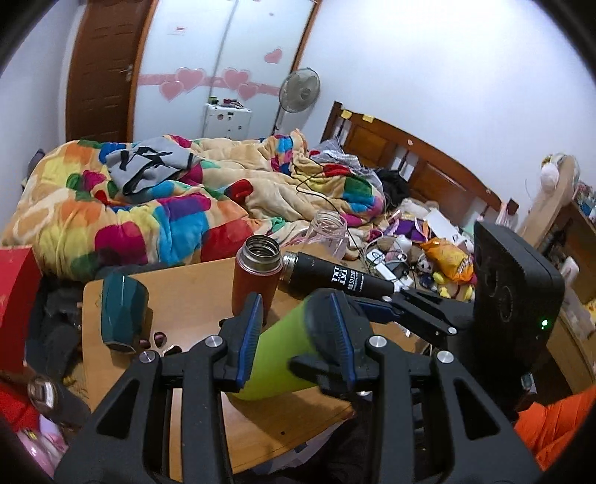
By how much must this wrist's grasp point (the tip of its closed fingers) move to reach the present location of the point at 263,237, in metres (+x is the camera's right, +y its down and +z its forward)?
(-0.044, -0.039, 0.162)

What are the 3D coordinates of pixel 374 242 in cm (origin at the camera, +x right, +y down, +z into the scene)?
(33.8, 0.9, 97.8)

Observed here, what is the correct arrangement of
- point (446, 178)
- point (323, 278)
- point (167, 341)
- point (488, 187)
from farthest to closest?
1. point (446, 178)
2. point (488, 187)
3. point (323, 278)
4. point (167, 341)

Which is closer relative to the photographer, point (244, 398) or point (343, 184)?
point (244, 398)

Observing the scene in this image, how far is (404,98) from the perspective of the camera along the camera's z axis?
1172mm

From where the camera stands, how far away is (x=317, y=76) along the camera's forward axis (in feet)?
5.245

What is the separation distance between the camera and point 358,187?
91.7cm

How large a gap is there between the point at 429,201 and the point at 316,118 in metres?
1.277

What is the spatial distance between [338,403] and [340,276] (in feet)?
0.683

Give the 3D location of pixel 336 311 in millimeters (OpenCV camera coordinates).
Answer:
(19, 35, 110)

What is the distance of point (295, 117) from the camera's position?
82.27 inches

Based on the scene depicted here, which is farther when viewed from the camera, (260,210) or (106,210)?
(260,210)

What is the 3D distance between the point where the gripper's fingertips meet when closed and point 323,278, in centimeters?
25.4

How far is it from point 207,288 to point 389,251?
776 mm

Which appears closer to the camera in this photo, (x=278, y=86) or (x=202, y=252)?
(x=202, y=252)

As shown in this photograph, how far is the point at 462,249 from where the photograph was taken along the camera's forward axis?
2.846 feet

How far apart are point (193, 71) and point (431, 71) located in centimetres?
189.5

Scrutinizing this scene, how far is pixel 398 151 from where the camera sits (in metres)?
1.315

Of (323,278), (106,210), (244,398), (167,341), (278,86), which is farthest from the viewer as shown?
(278,86)

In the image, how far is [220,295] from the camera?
35.6 centimetres

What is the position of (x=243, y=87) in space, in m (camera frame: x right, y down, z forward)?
(-0.535, -1.483, 1.811)

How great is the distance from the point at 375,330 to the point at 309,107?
2081 millimetres

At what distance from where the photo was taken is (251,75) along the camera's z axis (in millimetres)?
1762

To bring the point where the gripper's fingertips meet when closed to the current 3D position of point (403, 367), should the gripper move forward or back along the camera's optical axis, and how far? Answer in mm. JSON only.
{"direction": "back", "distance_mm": 64}

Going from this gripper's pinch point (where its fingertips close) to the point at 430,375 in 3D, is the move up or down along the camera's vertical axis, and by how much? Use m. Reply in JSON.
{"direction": "down", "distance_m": 0.017}

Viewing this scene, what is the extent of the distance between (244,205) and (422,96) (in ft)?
4.197

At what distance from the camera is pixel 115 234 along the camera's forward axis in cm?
40.8
